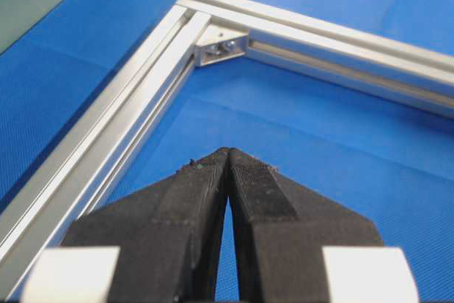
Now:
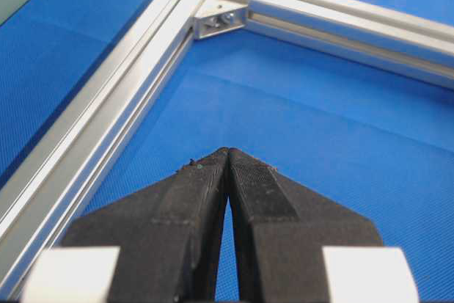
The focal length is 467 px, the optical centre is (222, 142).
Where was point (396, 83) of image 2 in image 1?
[395, 111]
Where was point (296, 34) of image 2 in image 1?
[296, 62]
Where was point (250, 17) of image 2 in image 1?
[250, 46]
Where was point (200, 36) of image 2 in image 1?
[201, 63]
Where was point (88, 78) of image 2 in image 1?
[89, 103]
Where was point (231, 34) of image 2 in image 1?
[231, 61]
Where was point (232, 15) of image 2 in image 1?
[232, 43]
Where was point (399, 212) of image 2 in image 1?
[399, 241]
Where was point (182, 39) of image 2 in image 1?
[183, 67]
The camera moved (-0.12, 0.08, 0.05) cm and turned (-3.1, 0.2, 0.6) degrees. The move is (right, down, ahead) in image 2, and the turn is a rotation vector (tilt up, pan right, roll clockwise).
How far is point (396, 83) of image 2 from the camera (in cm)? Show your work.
In image 1: (395, 111)
Lens distortion: small
Corrected for the turn = (395, 111) rotated by (3.1, -0.2, -0.6) degrees = (394, 84)
Disparity in x = 394 - 396 = -2 px, too small to triangulate
Depth by eye ≈ 32.7 cm
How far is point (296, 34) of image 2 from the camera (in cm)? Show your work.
In image 1: (296, 62)
Lens distortion: small
Corrected for the turn = (296, 62) rotated by (3.1, -0.2, -0.6) degrees = (294, 35)
Disparity in x = 294 - 296 = -2 px, too small to triangulate
Depth by eye ≈ 33.5 cm
